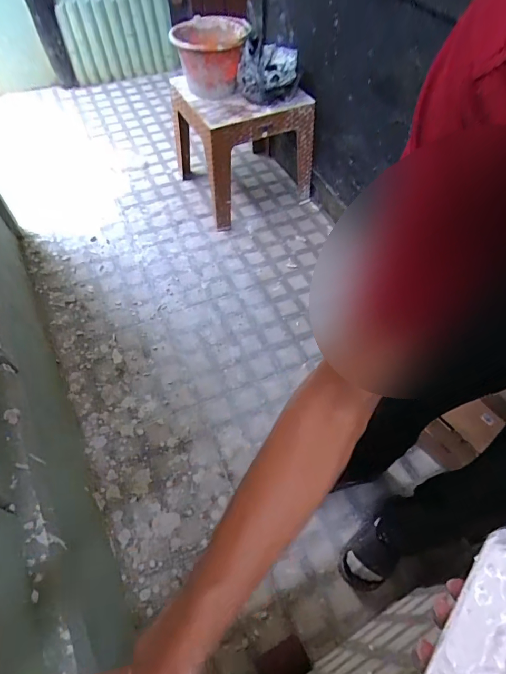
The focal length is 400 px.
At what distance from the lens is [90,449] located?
1180mm

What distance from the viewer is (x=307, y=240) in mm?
1690

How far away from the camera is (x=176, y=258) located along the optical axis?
162.4cm

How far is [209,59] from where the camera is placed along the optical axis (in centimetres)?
124.3

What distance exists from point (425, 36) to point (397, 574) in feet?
4.64

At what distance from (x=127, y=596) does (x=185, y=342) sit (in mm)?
757

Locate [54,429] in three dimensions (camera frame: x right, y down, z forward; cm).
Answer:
(-57.3, 26.7, 115.8)

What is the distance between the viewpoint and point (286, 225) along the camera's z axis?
1.73 metres

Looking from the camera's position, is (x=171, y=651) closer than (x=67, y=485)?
Yes

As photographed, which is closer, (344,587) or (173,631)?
(173,631)

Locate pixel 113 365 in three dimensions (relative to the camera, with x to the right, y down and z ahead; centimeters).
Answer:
(-46.7, 9.4, 134.0)

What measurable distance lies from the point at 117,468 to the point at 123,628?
1.251ft

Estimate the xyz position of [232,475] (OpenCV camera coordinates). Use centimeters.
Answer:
(-6.0, 39.9, 115.3)

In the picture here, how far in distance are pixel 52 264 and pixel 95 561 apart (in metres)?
1.08

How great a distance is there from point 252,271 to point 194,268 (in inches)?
9.14

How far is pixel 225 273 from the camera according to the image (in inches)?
61.97

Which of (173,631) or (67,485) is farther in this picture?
(67,485)

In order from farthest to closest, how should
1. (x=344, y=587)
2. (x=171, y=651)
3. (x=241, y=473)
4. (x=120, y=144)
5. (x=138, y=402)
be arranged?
(x=120, y=144), (x=138, y=402), (x=241, y=473), (x=344, y=587), (x=171, y=651)

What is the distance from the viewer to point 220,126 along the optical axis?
4.520ft

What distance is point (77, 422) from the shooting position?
1214 millimetres

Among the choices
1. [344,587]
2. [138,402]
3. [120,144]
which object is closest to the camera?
[344,587]

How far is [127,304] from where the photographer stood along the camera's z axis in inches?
58.53

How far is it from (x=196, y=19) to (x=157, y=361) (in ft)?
3.38
